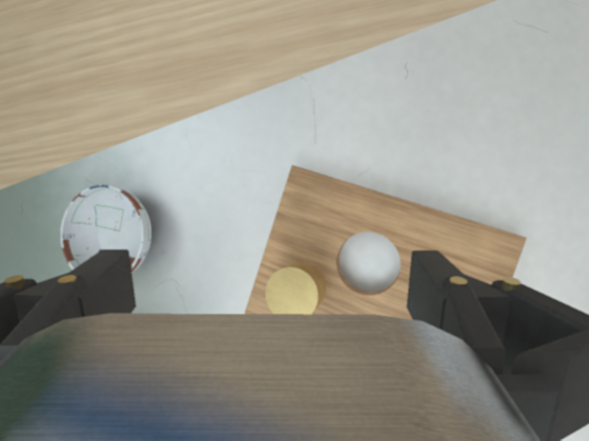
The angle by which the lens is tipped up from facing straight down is 15°.
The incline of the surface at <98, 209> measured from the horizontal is 42°.
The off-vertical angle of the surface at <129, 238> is 90°.
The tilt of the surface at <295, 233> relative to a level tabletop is 0°.
